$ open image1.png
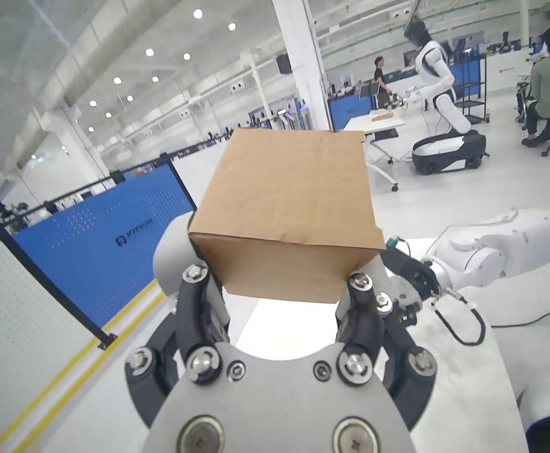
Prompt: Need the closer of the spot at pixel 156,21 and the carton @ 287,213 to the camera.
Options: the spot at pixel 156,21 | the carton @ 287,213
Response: the carton @ 287,213

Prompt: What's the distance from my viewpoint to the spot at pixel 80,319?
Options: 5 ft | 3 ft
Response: 5 ft

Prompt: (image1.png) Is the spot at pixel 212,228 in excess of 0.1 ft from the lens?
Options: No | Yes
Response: Yes

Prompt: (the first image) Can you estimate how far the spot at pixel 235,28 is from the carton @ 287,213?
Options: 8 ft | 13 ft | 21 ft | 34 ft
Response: 21 ft

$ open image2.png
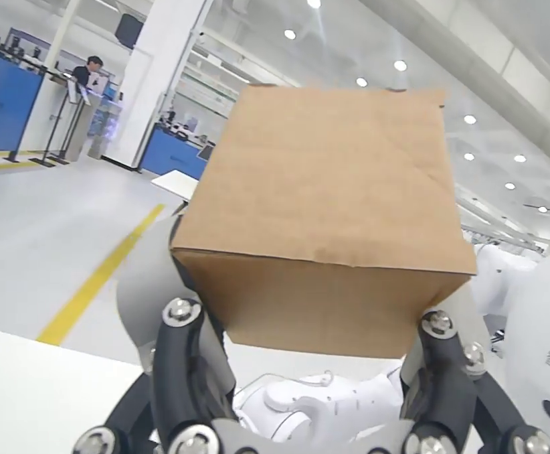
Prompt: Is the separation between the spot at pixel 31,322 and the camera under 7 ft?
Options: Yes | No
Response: Yes

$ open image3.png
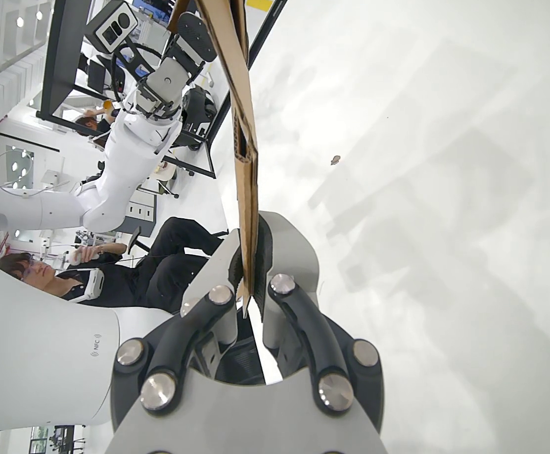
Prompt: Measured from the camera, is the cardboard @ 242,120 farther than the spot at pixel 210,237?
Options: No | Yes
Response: No

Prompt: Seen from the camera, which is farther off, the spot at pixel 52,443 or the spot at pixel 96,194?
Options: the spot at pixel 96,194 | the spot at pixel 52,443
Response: the spot at pixel 52,443

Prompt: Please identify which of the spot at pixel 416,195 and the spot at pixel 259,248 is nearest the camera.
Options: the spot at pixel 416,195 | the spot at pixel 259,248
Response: the spot at pixel 259,248

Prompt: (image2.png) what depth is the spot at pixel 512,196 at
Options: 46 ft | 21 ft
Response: 21 ft

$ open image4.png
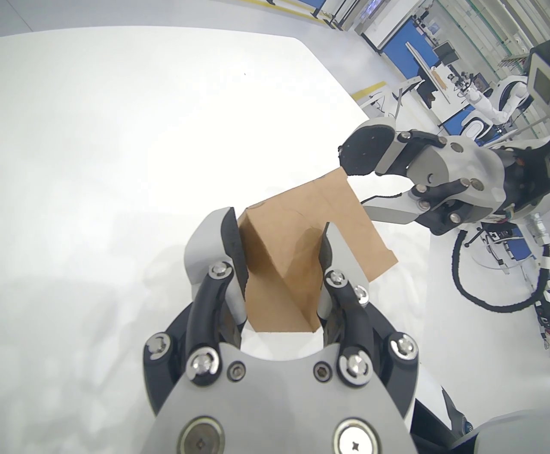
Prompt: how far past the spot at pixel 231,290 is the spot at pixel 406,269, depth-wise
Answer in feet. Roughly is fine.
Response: 1 ft.

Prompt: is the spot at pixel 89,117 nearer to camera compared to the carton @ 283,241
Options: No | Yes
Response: No

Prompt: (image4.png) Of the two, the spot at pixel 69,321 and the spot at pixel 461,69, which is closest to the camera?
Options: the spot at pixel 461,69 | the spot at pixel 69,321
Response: the spot at pixel 69,321

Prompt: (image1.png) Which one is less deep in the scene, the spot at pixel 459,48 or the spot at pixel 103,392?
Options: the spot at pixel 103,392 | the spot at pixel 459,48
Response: the spot at pixel 103,392

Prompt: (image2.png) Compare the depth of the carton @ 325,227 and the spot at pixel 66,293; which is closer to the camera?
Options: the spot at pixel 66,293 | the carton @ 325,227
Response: the carton @ 325,227

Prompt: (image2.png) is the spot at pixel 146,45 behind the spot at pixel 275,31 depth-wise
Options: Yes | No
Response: No

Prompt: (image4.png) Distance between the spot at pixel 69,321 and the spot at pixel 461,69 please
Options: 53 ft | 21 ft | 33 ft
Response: 21 ft

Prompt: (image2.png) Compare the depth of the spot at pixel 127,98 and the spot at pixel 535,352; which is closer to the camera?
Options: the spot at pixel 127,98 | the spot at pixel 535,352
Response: the spot at pixel 535,352

